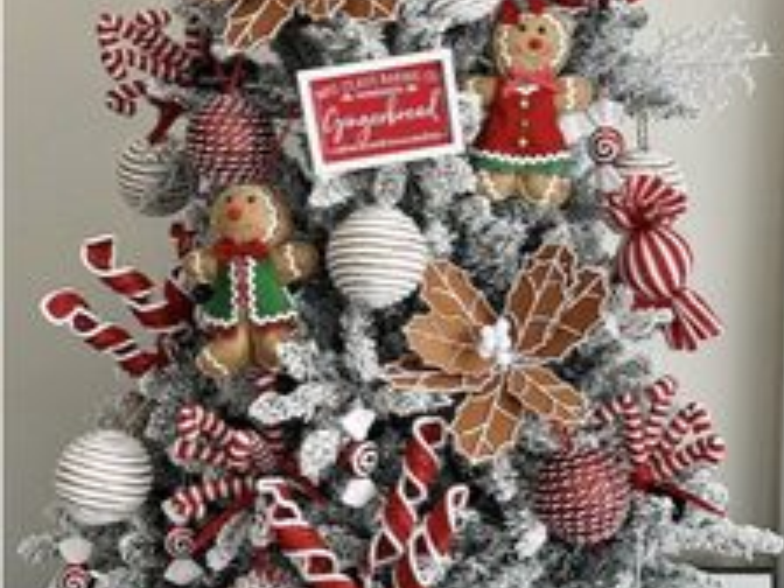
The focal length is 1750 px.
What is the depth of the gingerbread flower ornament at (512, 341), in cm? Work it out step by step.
Opposite edges: (402, 330), (594, 330)
Real size ≈ 14.8 cm
Size in pixels = 594 − 402 = 192 px
Depth = focal length × real size ÷ size in pixels = 1750 × 14.8 ÷ 192 = 134.9 cm
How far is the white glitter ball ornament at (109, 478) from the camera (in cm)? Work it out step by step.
Opposite edges: (102, 428), (102, 527)
Real size ≈ 8.1 cm
Size in pixels = 527 − 428 = 99 px
Depth = focal length × real size ÷ size in pixels = 1750 × 8.1 ÷ 99 = 143.2 cm
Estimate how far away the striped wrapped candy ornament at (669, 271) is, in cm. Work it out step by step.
Opposite edges: (633, 172), (681, 351)
Real size ≈ 14.9 cm
Size in pixels = √((681 − 633)² + (351 − 172)²) = 185 px
Depth = focal length × real size ÷ size in pixels = 1750 × 14.9 ÷ 185 = 140.9 cm
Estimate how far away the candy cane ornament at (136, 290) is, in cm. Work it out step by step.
Opposite edges: (92, 238), (183, 328)
Real size ≈ 10.7 cm
Size in pixels = √((183 − 92)² + (328 − 238)²) = 128 px
Depth = focal length × real size ÷ size in pixels = 1750 × 10.7 ÷ 128 = 146.3 cm
